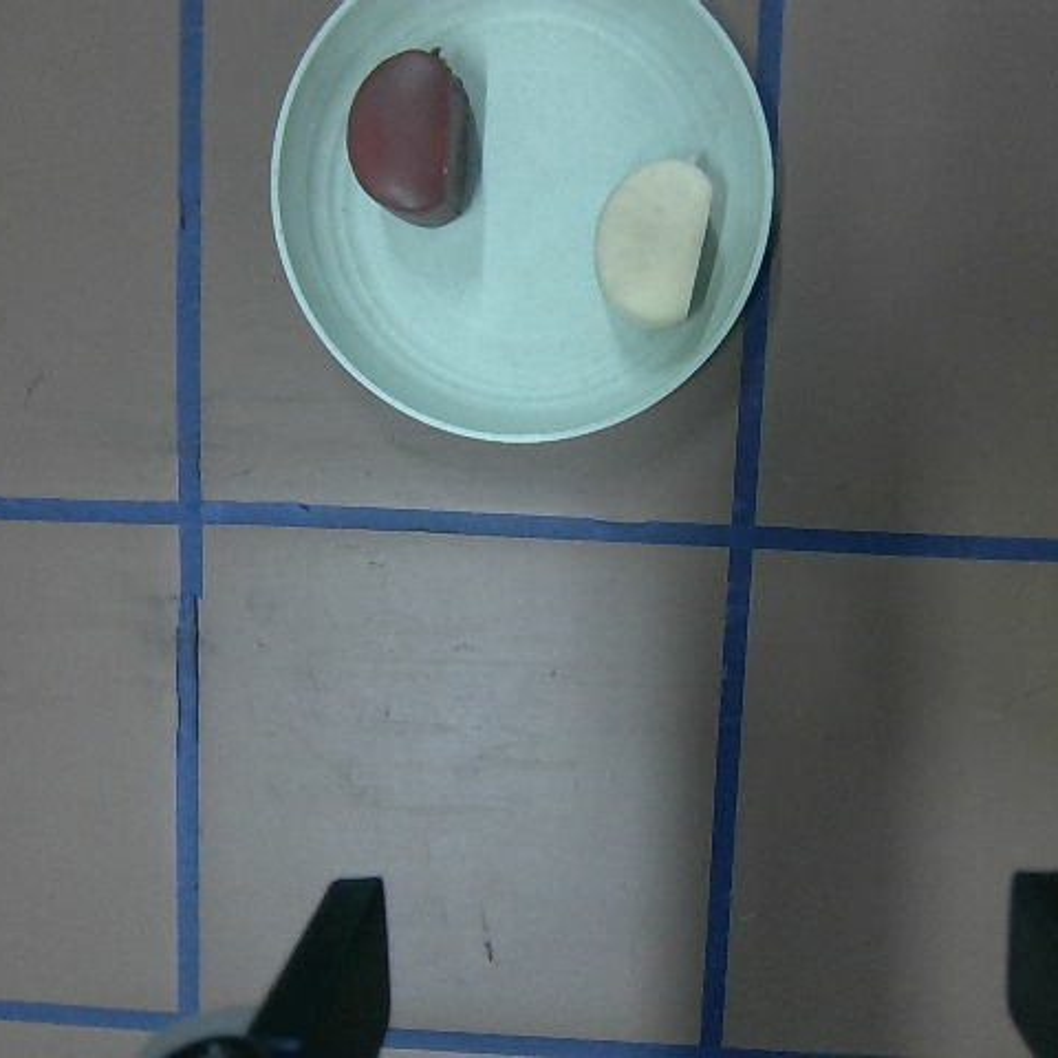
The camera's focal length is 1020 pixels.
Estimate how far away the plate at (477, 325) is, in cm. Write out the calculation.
Actual size: about 19.7 cm
Edge pixels: (274, 221), (770, 221)
Size in the image = 770 - 274 = 496 px
Distance = focal length * actual size / size in the image = 1020 * 19.7 / 496 = 40.5 cm
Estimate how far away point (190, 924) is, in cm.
46.3
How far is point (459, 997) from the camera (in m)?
0.46
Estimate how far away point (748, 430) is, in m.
0.43
